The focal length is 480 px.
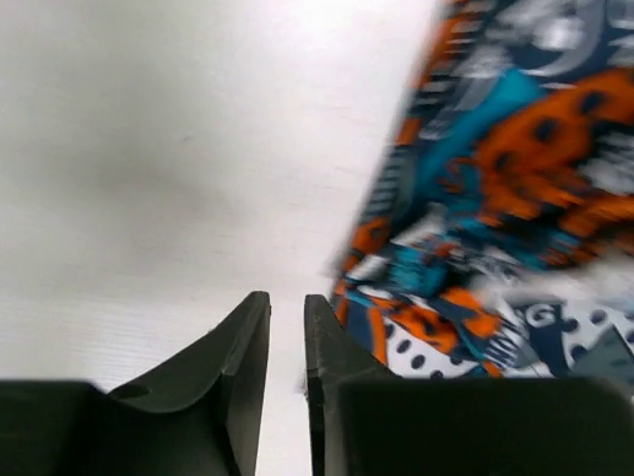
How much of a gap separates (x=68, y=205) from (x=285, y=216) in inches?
3.73

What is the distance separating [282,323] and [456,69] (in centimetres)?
15.9

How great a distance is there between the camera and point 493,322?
0.829 feet

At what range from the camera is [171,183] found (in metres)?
0.205

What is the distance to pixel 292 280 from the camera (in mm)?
256

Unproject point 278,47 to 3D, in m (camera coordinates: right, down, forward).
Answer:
(-0.014, -0.072, 0.183)

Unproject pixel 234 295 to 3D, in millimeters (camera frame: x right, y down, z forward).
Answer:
(-43, 30, 252)

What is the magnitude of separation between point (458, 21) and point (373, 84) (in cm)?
4.0

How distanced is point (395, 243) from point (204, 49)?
0.407 feet

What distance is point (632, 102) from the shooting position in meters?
0.200

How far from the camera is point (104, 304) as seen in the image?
0.235 m

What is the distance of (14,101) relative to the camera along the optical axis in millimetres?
170

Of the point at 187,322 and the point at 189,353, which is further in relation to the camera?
the point at 187,322

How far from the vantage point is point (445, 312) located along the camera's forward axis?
0.824ft

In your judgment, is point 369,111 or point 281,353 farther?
point 281,353

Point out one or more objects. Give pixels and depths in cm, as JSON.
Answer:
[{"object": "shorts", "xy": [534, 172], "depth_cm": 21.2}]

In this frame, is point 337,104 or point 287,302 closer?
point 337,104

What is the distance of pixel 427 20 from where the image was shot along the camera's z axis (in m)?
0.190
